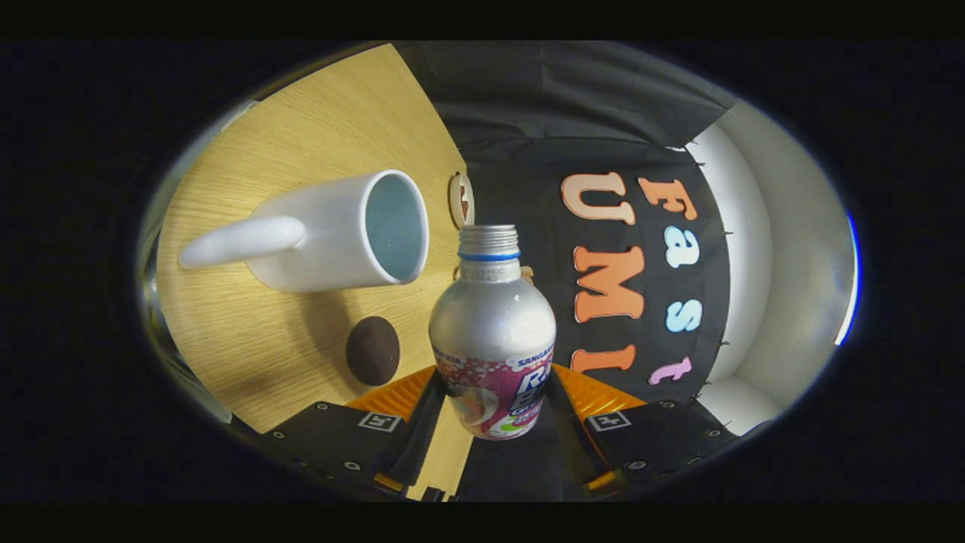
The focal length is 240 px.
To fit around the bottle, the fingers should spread 6.1 centimeters.
